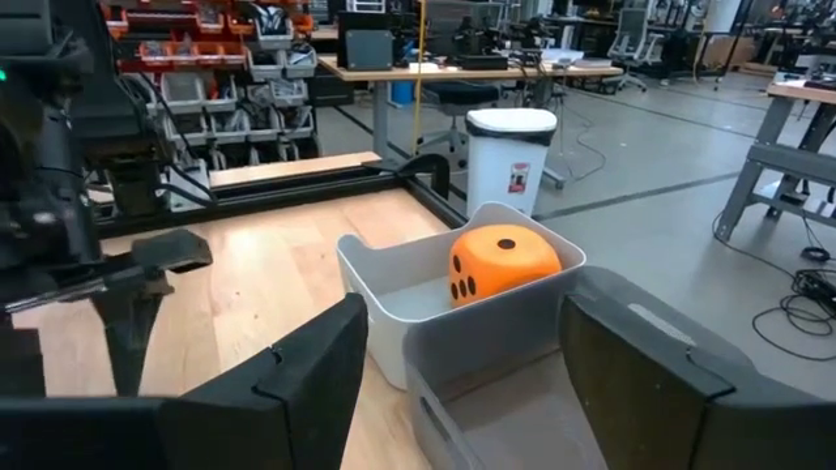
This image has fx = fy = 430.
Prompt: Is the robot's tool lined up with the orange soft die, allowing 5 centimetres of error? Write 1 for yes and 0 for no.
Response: 0

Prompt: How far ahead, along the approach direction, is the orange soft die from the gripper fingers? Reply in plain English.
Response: Only counting the approach direction, the orange soft die is forward of the fingertip plane by 22.7 centimetres.

